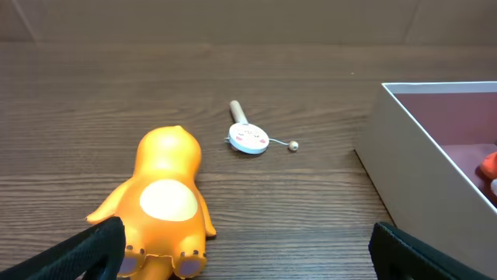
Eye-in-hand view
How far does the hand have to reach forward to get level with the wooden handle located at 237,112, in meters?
0.254
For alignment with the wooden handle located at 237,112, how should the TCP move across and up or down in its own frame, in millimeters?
left 17, down 45
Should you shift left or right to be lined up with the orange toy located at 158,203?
left
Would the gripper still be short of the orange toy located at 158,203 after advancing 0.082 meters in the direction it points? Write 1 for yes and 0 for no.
0
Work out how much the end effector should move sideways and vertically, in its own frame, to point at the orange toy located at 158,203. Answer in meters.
left 0.060, down 0.038
